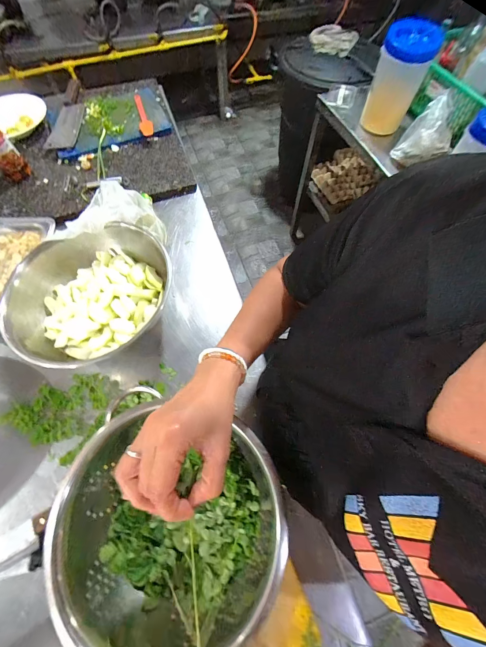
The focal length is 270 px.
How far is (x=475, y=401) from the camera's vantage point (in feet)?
0.520

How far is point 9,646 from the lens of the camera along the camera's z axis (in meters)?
0.387

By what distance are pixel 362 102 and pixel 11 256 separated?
1.461 m

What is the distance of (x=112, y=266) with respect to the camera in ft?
1.884

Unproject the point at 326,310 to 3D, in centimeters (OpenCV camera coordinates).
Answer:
(7.8, -1.2, 24.7)

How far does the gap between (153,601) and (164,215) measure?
0.773 meters

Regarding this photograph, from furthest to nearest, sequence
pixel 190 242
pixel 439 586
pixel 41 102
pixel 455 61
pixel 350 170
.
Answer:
pixel 350 170, pixel 455 61, pixel 41 102, pixel 190 242, pixel 439 586

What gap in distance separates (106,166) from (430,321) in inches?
37.23

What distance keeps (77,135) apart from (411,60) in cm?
109.9

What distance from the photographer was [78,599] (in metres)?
0.310

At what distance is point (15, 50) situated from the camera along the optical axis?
5.159 ft

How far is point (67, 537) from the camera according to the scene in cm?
33.4

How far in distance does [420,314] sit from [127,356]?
530 millimetres

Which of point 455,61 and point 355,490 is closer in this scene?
point 355,490

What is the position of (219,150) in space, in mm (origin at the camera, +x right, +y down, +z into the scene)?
(-212, -1533, 2356)

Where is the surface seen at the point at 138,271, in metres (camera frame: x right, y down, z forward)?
(-0.226, -0.113, 0.580)

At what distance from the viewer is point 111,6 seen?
163.0 centimetres

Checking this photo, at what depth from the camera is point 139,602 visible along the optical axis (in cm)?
33.9

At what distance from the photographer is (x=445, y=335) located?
0.541 feet

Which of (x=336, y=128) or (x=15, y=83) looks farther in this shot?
(x=15, y=83)

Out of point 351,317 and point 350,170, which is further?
point 350,170

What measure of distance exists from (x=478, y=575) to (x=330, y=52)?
1.967 metres

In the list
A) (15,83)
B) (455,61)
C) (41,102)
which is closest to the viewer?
(41,102)
